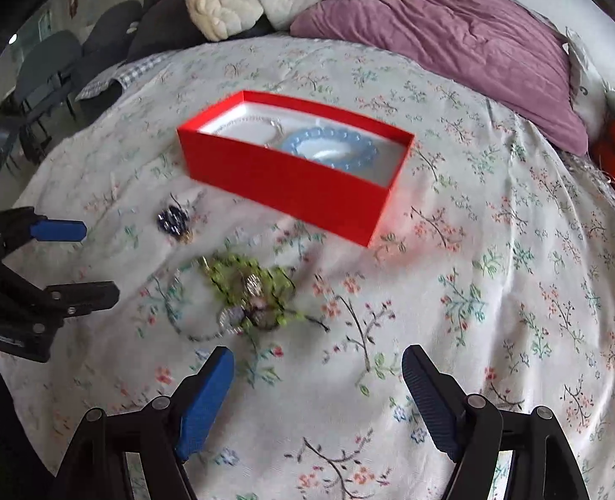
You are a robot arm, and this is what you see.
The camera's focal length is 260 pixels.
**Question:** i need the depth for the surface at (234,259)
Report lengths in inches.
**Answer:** 7.0

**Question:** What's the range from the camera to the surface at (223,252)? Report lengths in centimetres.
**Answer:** 18.0

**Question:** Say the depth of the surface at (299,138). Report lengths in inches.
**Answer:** 7.8

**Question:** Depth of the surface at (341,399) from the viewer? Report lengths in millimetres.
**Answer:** 123

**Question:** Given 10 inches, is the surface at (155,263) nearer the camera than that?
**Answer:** yes

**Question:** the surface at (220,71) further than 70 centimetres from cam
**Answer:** no

